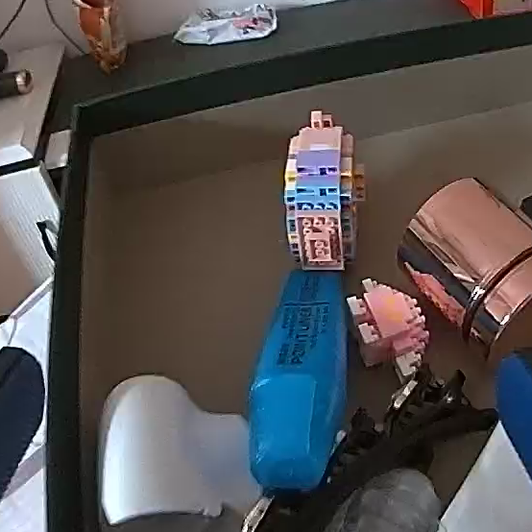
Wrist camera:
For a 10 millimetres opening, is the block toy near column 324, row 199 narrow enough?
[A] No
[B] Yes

[A] No

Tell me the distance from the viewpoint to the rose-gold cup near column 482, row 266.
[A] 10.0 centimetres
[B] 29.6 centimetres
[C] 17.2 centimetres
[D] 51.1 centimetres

[C] 17.2 centimetres

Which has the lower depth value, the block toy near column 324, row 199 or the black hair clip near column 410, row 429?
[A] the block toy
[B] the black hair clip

[B] the black hair clip

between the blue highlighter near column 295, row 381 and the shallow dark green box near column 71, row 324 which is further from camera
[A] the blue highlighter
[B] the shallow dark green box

[B] the shallow dark green box

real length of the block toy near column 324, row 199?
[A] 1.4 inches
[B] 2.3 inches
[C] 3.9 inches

[B] 2.3 inches

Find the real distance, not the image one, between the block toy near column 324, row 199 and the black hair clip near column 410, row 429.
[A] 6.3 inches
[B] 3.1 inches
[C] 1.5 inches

[B] 3.1 inches

